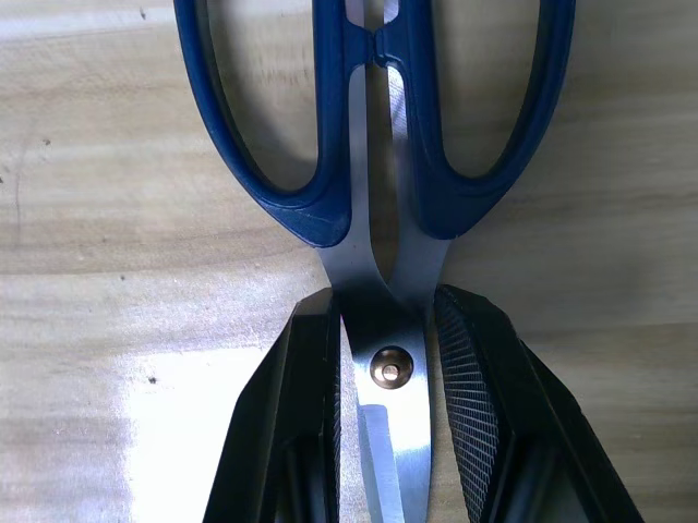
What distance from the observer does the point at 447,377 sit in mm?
94

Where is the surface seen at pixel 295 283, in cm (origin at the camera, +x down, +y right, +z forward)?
(0.5, -1.3, 11.0)

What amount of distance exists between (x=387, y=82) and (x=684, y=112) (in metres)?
0.072

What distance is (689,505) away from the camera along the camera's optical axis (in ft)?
0.372

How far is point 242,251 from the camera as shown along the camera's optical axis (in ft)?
0.361

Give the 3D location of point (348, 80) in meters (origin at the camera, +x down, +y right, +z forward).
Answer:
(-0.041, 0.001, 0.095)

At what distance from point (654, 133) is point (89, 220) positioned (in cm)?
14.4

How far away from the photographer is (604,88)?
0.328 ft

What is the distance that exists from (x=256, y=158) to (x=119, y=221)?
0.040 meters

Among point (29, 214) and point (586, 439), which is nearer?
point (586, 439)

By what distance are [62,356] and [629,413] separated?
0.154 meters

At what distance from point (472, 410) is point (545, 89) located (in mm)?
72

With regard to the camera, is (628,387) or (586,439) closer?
(586,439)

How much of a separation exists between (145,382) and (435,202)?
9.1 centimetres

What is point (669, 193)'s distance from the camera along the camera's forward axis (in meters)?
0.104

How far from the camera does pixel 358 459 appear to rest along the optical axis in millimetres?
108

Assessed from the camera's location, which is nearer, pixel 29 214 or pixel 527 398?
pixel 527 398

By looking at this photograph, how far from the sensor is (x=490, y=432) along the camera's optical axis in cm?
6.5

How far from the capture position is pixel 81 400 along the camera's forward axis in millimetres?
118

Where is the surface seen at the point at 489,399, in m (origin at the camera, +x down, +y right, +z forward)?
(0.021, 0.022, 0.065)

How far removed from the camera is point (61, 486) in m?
0.122
